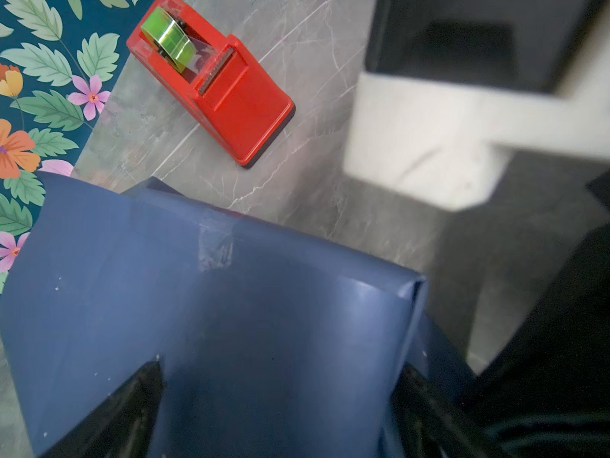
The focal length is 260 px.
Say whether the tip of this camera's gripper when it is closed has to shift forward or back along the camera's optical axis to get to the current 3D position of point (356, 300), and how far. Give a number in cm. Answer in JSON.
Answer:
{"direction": "back", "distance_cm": 2.8}

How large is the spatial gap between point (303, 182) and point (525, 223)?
0.120 m

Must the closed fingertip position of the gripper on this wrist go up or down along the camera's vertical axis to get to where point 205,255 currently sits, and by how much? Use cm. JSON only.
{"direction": "up", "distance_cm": 4.2}

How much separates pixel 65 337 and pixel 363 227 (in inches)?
6.74

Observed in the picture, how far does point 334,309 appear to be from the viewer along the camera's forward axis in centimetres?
6.6

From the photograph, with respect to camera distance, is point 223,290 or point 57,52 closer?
point 223,290

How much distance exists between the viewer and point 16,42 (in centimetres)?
29.5

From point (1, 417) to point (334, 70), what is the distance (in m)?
0.485

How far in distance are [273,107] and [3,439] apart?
1.392 feet

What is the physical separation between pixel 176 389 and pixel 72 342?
81 mm

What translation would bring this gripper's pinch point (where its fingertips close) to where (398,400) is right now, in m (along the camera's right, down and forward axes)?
(0.041, 0.001, -0.007)

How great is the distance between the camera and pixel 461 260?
0.135 meters

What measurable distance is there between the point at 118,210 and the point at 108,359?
7.0 cm

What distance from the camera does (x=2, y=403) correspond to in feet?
0.845

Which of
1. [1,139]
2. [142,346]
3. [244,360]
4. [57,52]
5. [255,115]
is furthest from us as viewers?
[57,52]

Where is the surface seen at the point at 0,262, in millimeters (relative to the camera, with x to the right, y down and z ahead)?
(-446, 45, 328)

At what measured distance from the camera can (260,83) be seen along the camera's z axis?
17.1cm

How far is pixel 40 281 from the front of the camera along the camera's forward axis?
0.464 feet

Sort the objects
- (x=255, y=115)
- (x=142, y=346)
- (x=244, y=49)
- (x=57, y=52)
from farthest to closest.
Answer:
(x=57, y=52) > (x=255, y=115) > (x=244, y=49) > (x=142, y=346)

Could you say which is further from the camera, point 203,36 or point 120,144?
point 120,144

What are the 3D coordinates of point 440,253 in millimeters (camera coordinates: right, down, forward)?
(69, 12, 139)

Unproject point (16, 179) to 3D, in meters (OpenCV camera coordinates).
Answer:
(-0.411, -0.067, 0.323)

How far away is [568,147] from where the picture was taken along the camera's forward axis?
42mm

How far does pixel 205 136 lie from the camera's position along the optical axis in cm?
24.2

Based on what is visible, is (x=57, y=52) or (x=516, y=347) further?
(x=57, y=52)

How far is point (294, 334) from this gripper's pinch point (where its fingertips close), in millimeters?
35

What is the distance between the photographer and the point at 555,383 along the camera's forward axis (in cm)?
7.3
